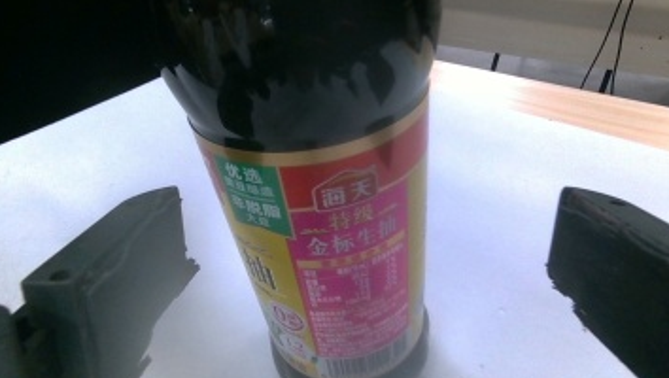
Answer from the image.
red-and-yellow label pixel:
(344,242)
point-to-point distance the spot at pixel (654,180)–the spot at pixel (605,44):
119.9 centimeters
